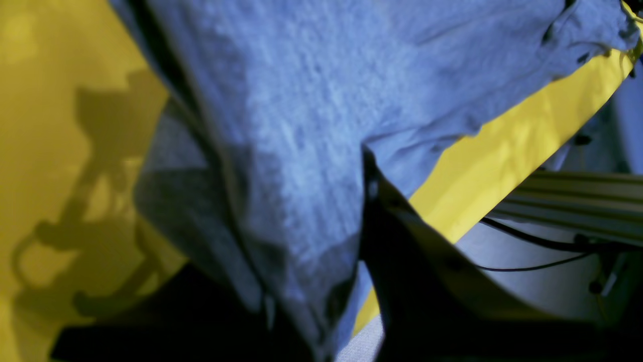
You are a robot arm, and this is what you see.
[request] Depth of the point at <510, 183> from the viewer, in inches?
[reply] 12.0 inches
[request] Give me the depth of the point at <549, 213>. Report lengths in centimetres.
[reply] 38.4 centimetres
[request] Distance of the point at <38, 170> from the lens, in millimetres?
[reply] 167 millimetres
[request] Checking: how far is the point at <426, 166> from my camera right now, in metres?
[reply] 0.235 metres
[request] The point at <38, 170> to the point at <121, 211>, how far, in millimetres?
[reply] 52 millimetres
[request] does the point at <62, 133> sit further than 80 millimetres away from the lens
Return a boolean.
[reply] True
